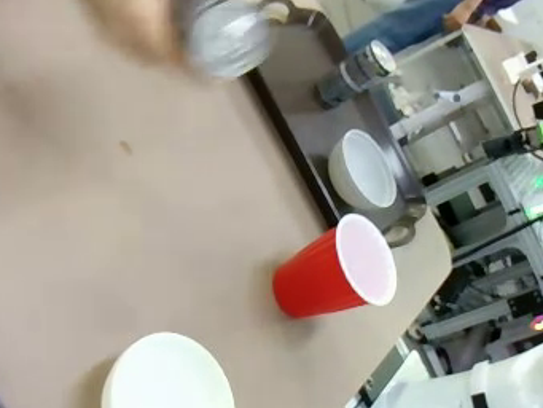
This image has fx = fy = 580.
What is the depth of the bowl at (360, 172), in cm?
78.8
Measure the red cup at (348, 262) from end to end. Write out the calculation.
True size ≈ 12.8 cm
Endpoints: (274, 274), (392, 256)
Size in pixels = √((392 - 274)² + (274 - 256)²) = 119 px
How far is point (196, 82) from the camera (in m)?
0.63
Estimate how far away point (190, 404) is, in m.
0.43
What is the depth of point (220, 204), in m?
0.60
